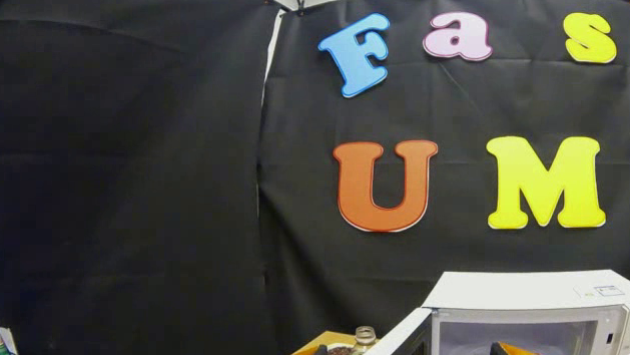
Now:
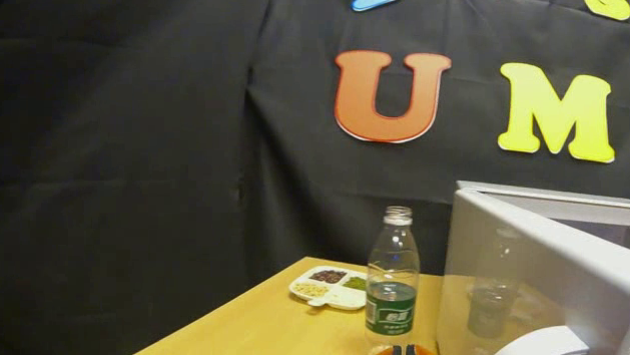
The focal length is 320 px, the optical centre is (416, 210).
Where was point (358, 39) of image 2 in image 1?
[350, 129]
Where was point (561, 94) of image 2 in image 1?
[548, 163]
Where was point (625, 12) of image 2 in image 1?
[610, 52]
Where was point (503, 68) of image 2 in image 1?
[488, 145]
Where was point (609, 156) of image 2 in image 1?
[600, 220]
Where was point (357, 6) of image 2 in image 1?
[345, 92]
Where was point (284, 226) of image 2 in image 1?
[308, 305]
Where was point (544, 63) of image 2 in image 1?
[529, 131]
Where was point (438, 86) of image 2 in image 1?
[428, 173]
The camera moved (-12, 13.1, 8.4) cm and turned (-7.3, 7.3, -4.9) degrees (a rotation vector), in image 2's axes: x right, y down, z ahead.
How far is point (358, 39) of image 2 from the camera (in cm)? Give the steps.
Match in image 1: (350, 129)
Lens distortion: too large to triangulate
Estimated depth ~ 77.1 cm
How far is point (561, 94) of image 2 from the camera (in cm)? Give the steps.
Match in image 1: (548, 163)
Lens distortion: too large to triangulate
Estimated depth ~ 76.9 cm
